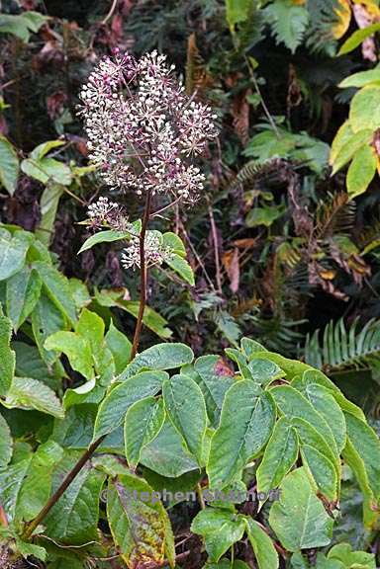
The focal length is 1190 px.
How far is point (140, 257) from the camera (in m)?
1.809
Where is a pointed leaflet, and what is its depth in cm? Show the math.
Position in the image: (239, 431)
Edge pixels: (217, 486), (258, 386)
Span in pixels = sqrt((258 - 217)**2 + (486 - 386)**2) = 108 px
Real span ~ 15.2 cm
Depth = focal length * real span / span in pixels = 1190 * 15.2 / 108 = 167.5 cm
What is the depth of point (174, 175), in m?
1.764
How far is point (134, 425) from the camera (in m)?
1.701
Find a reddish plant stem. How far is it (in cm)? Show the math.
Position in the image: (134, 352)
Edge pixels: (27, 538), (148, 192)
Span in pixels = sqrt((148 - 27)**2 + (538 - 192)**2) = 367 px
Real span ~ 61.6 cm
Depth = focal length * real span / span in pixels = 1190 * 61.6 / 367 = 199.7 cm
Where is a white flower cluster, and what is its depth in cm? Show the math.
Position in the image: (144, 126)
Edge pixels: (105, 59), (189, 198)
Span in pixels = sqrt((189 - 105)**2 + (198 - 59)**2) = 162 px
Real span ~ 24.2 cm
Depth = focal length * real span / span in pixels = 1190 * 24.2 / 162 = 177.8 cm
